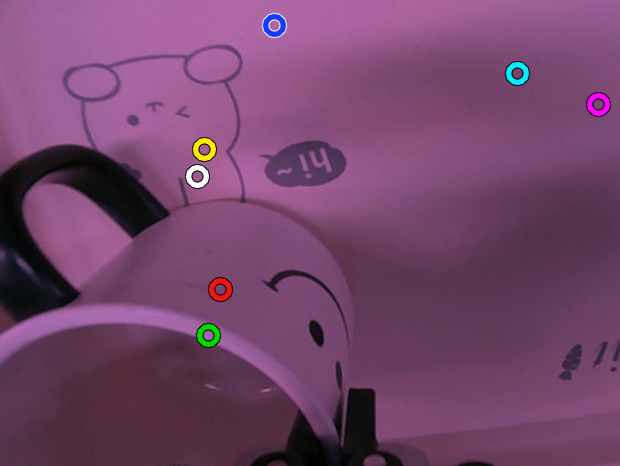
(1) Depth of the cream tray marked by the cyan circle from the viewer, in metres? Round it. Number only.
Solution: 0.18
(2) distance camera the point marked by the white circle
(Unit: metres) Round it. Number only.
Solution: 0.20
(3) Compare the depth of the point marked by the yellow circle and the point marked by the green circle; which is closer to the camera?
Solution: point marked by the green circle
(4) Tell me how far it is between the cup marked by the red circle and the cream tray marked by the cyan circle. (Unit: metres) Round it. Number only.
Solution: 0.12
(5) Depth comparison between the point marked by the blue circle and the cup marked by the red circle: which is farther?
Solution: point marked by the blue circle
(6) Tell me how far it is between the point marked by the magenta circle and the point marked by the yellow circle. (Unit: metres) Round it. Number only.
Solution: 0.14
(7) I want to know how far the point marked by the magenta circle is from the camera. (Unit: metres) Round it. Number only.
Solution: 0.18
